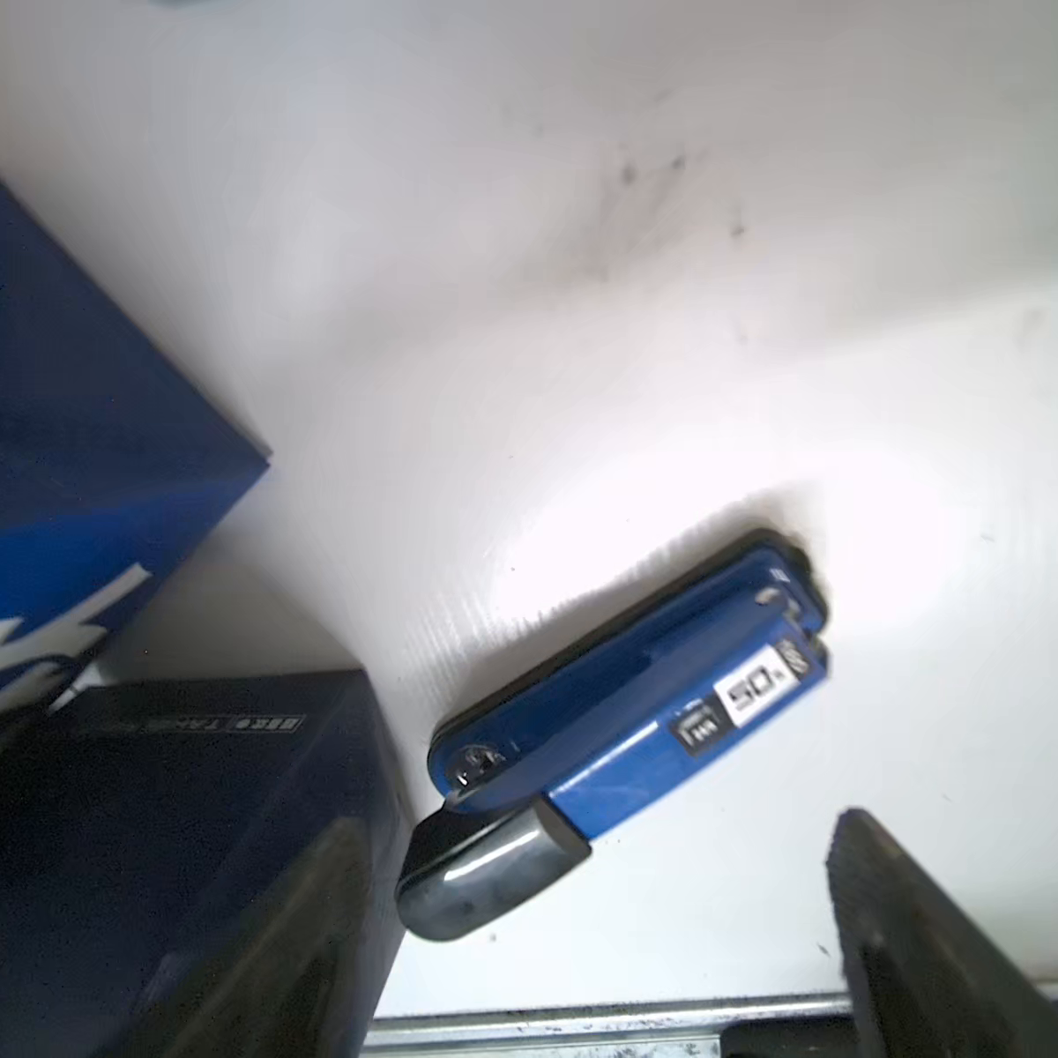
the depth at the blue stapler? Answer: 0.173 metres.
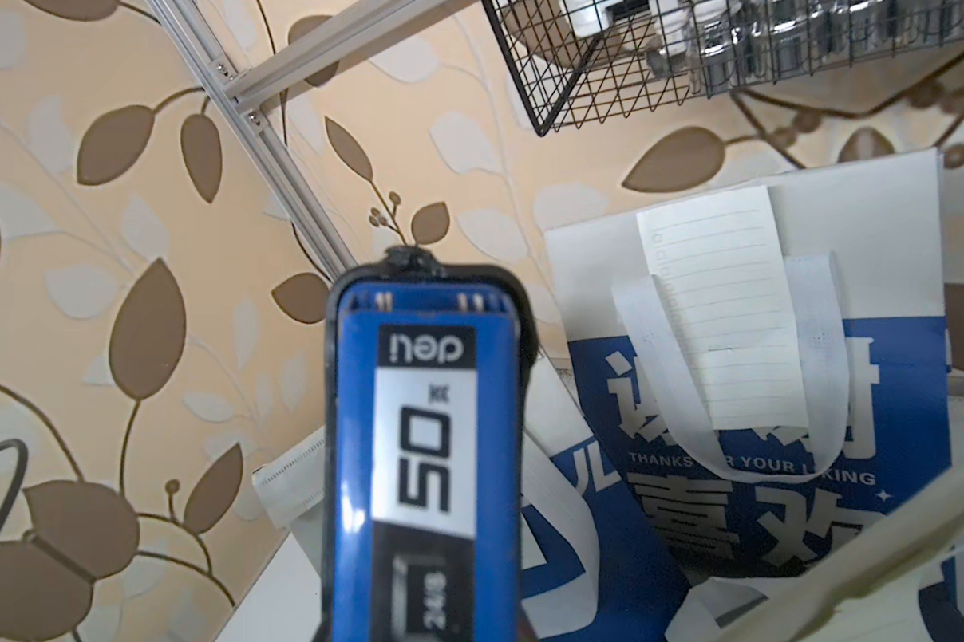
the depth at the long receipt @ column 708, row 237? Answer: 0.312 metres.
